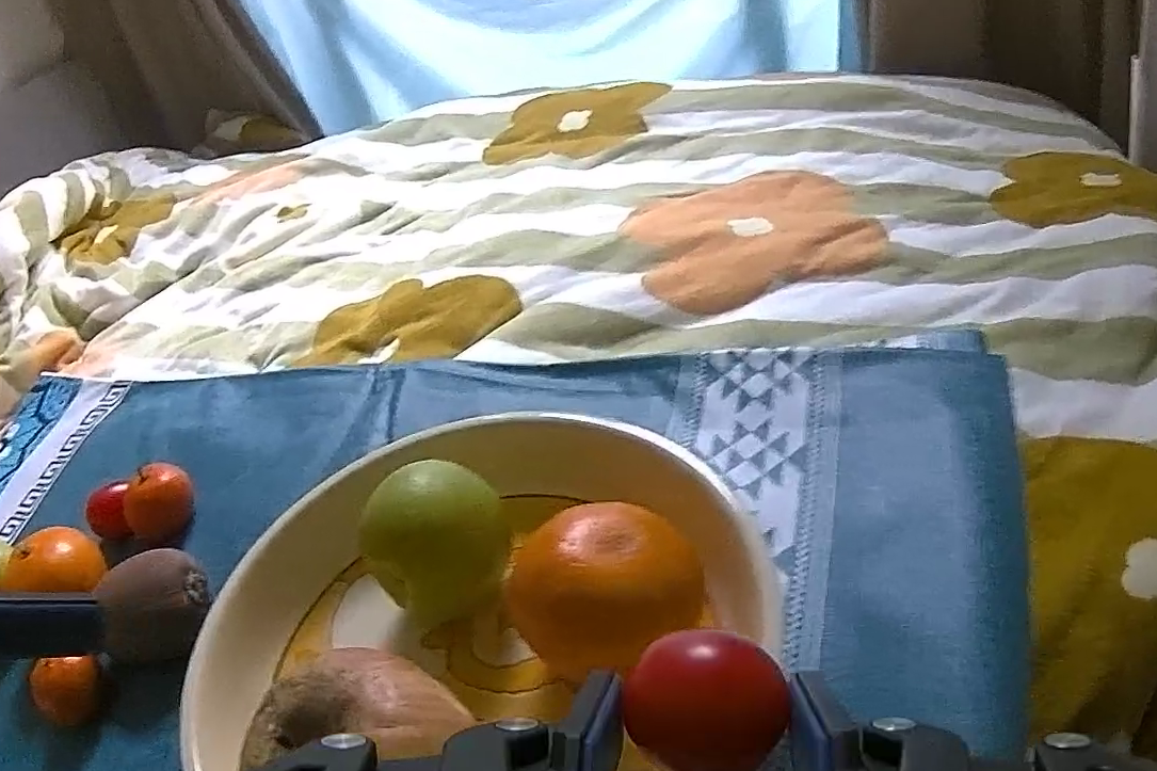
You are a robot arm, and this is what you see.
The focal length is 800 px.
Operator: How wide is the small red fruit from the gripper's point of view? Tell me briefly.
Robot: I'd say 1.1 inches.
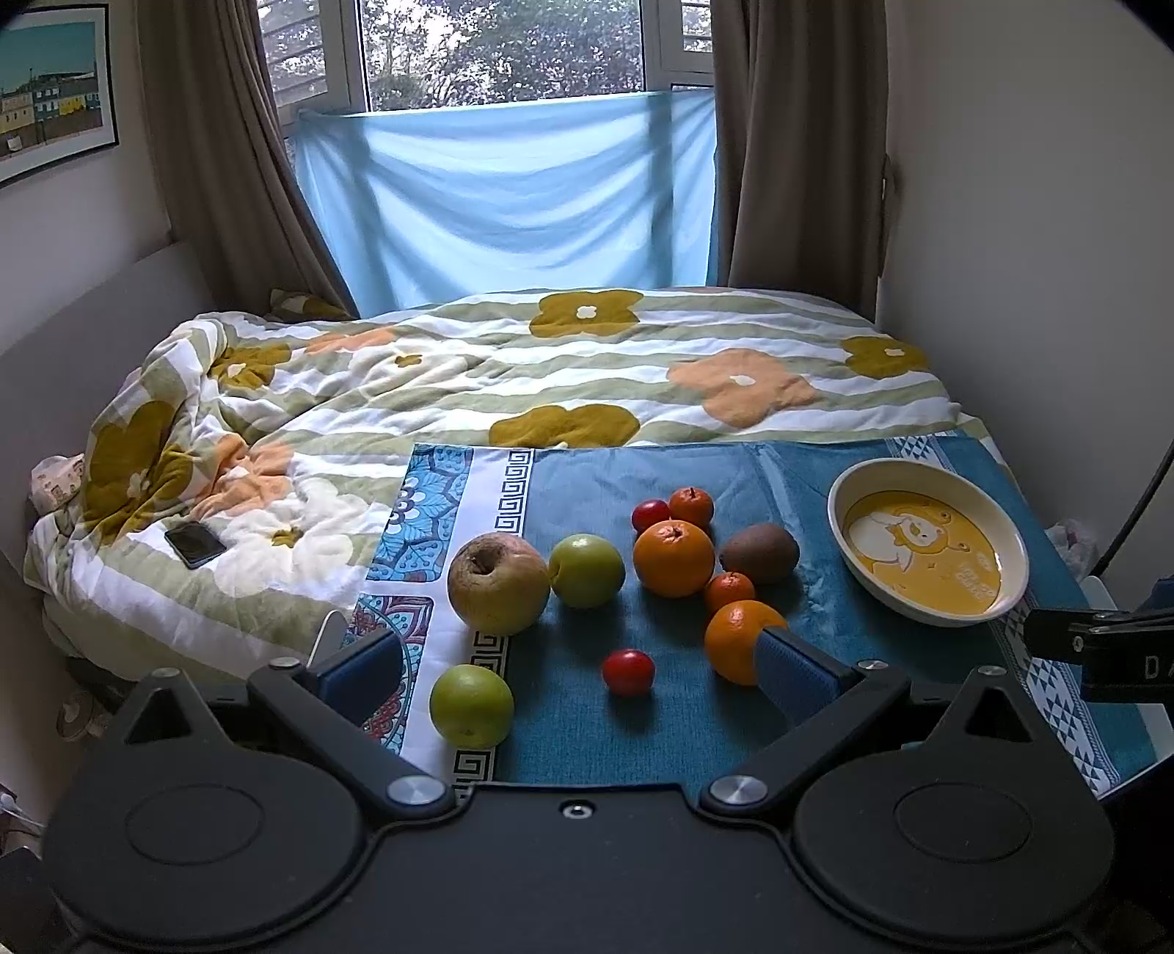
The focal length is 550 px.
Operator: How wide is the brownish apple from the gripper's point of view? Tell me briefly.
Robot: I'd say 2.9 inches.
